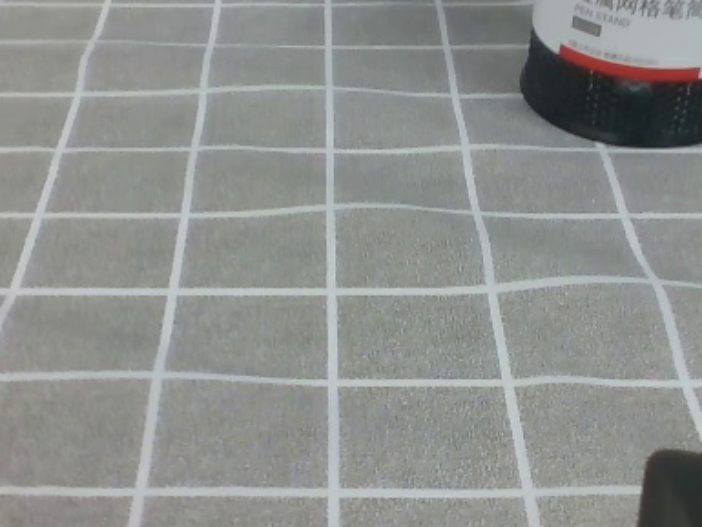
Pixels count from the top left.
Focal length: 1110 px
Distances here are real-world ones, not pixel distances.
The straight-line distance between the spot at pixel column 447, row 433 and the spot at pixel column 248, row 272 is 89 mm.
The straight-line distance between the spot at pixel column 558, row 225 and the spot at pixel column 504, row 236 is 18 mm.
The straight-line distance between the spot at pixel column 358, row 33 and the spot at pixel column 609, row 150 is 127 mm.
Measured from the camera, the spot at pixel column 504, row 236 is 342 mm away.
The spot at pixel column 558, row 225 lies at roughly 345 mm from the camera.
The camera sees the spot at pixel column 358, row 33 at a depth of 455 mm.
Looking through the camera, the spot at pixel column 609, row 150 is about 378 mm away.
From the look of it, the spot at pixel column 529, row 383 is 291 mm from the camera.
